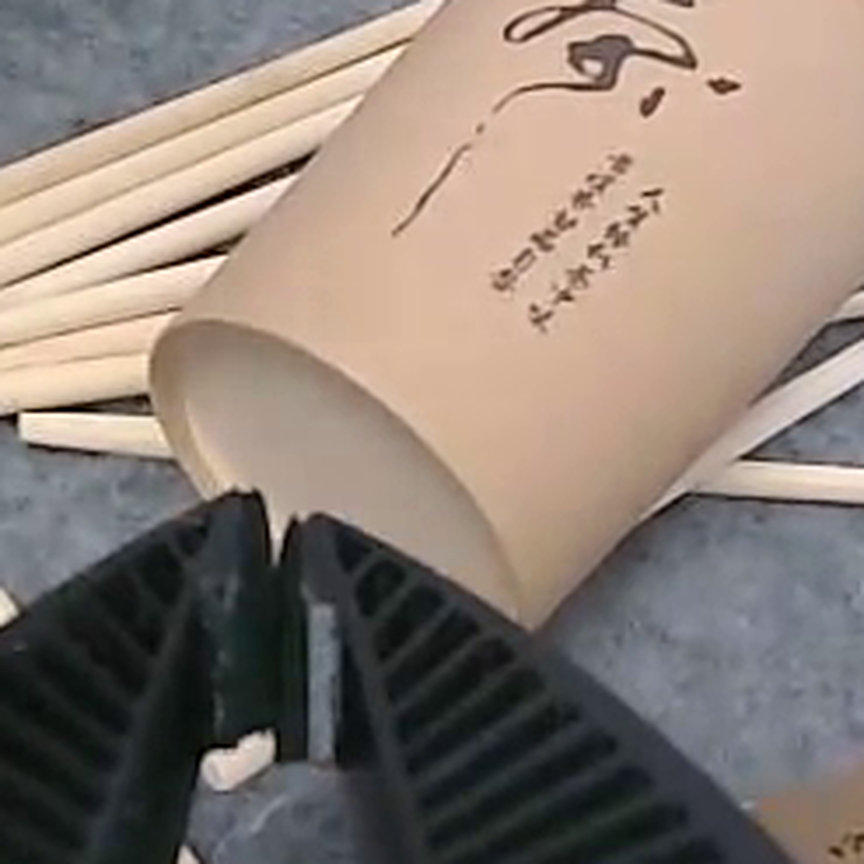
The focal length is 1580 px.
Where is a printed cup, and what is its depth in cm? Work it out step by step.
Pixel: (592, 215)
Endpoints: (375, 84), (754, 399)
Size in pixels = sqrt((754 - 375)^2 + (399 - 84)^2) = 493 px
Physical size: about 5.8 cm
Depth = focal length * physical size / size in pixels = 1580 * 5.8 / 493 = 18.6 cm
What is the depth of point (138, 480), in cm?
19.8
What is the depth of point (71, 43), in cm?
23.3
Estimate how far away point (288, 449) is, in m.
0.177
